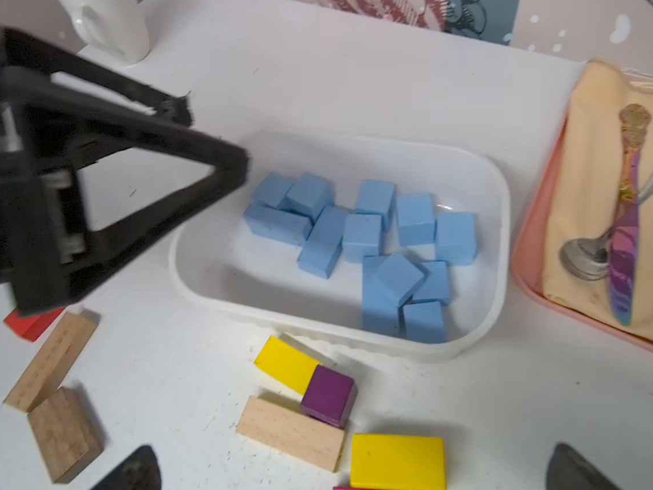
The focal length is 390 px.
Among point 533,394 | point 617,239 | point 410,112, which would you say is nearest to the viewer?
point 533,394

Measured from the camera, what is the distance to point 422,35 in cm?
49.0

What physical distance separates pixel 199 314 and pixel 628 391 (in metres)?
0.336

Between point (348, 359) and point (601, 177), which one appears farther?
point (601, 177)

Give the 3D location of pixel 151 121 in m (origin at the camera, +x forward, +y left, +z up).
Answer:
(0.134, 0.058, 0.039)

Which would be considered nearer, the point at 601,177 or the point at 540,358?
the point at 540,358

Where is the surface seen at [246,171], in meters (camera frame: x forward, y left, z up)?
(0.168, 0.034, 0.029)

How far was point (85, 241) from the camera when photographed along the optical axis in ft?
0.442

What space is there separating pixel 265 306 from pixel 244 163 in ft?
0.625

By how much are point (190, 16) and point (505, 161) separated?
20.24 inches

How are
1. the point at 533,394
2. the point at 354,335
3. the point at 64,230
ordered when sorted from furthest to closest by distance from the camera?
the point at 533,394
the point at 354,335
the point at 64,230

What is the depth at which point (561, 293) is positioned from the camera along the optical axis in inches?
10.85

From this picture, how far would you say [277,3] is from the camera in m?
0.585

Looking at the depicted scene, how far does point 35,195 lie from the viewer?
116 millimetres

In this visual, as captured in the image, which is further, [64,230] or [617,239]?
[617,239]

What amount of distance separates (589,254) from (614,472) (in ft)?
0.470

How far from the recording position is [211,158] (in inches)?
6.10

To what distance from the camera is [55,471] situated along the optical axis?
0.288 metres

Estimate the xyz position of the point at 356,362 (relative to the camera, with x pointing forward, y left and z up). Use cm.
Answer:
(30.1, -2.5, -8.5)

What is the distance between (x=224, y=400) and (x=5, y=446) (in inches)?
6.90

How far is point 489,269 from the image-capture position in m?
0.280

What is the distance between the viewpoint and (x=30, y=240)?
0.398ft

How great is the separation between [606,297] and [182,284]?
1.026 feet
